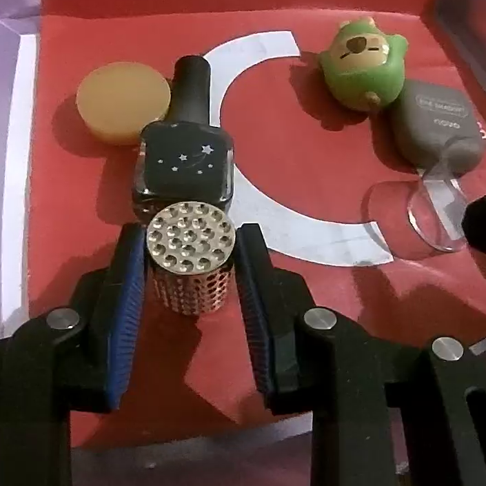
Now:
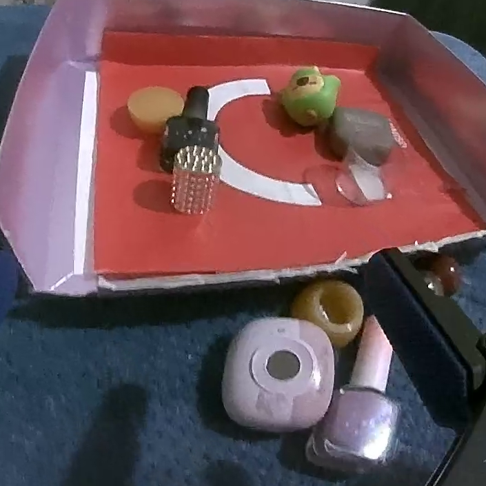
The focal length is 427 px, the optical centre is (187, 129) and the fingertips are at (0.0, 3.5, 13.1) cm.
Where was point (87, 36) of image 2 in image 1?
out of view
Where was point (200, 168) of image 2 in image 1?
[198, 251]
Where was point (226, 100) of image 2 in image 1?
[236, 71]
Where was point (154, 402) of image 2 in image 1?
out of view
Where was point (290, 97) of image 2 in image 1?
[337, 69]
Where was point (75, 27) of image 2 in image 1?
out of view
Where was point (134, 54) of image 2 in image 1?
[93, 1]
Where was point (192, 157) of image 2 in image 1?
[185, 227]
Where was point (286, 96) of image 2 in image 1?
[330, 66]
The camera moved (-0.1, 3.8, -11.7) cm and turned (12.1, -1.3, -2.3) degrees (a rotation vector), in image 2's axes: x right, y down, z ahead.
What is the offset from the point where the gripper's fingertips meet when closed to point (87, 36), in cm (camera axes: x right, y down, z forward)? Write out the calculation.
Match in image 1: out of view, so can't triangulate
Depth by eye ≈ 33.3 cm
Right of the camera ≈ -8.1 cm
Down from the camera ≈ -7.6 cm
Offset = (right, down, depth) − fingertips = (-8.1, -7.6, 33.3) − (0.0, 3.5, 13.1) = (-8.1, -11.1, 20.2) cm
Would the fingertips close on that exact spot? no
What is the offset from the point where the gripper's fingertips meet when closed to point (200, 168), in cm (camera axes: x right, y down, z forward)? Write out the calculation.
Match in image 1: (198, 251)
Lens distortion: small
Without the rotation = (198, 251) rotated by (-12.1, 1.3, 2.3) degrees = (202, 357)
Parallax in y = 357 − 168 = 189 px
Pixels from centre = 357 − 129 = 228 px
Depth = (focal length × move down − pixels from centre × move ahead) / parallax = (427 × 3.8 − 228 × (-11.7)) / 189 = (1622.6 − (-2667.6)) / 189 = 4290.2 / 189 = 22.7 cm
Right of the camera = (x − centre x) × depth / focal length = (200 − 187) × 22.7 / 427 = 0.7 cm
Down from the camera = (y − centre y) × depth / focal length = (168 − 129) × 22.7 / 427 = 2.1 cm
Offset = (right, down, depth) − fingertips = (0.7, 2.1, 22.7) − (0.0, 3.5, 13.1) = (0.7, -1.4, 9.6) cm
Would the fingertips close on that exact spot? no
